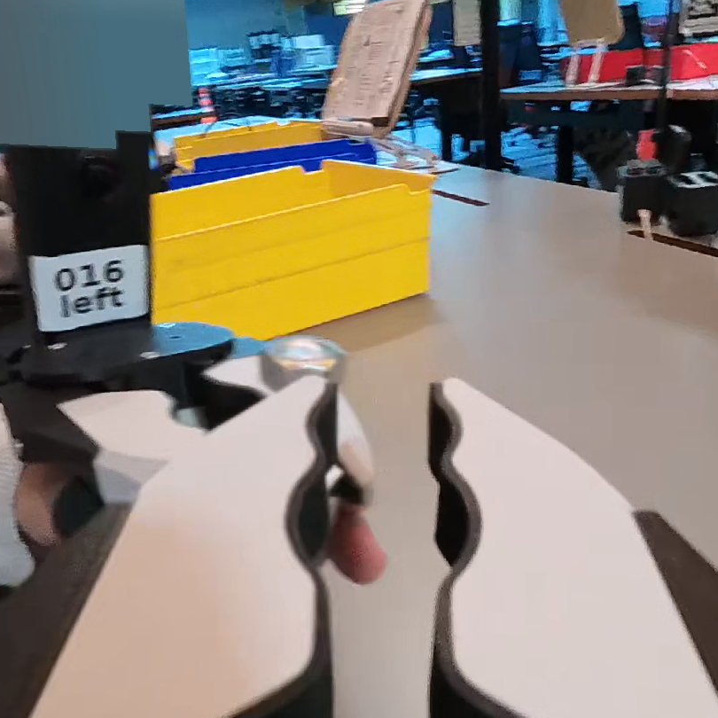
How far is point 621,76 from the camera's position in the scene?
2.913 metres

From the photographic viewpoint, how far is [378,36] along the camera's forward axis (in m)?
1.397

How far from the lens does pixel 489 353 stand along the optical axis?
0.525 m

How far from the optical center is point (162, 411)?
20.2cm

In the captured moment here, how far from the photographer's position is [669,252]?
0.699m

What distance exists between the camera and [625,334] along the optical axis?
0.524 m

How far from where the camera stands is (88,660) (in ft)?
0.236

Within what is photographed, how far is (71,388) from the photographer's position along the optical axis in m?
0.228
